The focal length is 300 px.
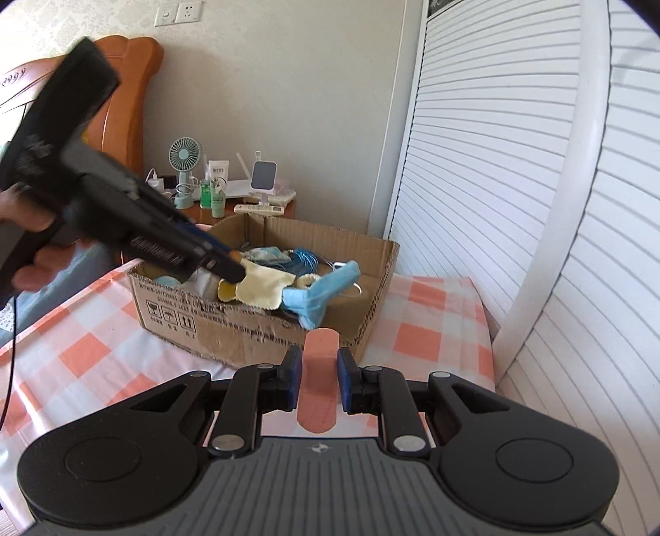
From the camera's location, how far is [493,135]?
0.43m

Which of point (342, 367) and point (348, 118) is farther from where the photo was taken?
point (348, 118)

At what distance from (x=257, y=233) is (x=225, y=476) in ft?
1.53

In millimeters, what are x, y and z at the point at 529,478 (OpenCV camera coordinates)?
(40, 37, 39)

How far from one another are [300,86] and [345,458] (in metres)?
1.03

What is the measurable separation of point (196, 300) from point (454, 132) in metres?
0.62

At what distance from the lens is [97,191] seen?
0.403 feet

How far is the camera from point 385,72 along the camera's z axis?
81.5cm

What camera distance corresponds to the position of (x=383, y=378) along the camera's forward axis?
89 millimetres

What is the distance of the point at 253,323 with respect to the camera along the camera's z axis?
0.24 metres

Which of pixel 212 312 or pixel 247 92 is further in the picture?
pixel 247 92

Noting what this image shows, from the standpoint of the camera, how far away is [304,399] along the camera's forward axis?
0.402 ft

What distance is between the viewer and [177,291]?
261mm

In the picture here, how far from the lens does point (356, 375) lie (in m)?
0.10

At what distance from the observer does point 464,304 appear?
1.414 feet

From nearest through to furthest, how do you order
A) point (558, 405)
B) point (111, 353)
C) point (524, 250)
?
point (558, 405) < point (111, 353) < point (524, 250)

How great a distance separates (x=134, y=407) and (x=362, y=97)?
3.405 ft

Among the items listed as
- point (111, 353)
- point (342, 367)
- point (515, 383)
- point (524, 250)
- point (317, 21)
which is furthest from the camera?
point (317, 21)

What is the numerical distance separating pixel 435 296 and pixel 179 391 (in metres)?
0.42

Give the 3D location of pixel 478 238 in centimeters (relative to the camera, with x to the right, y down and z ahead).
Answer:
(28.3, -8.0, 49.4)

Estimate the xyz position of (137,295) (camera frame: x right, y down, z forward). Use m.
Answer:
(-0.194, 0.013, 0.287)

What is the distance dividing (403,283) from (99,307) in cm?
44.6

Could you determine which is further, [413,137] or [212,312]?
[413,137]
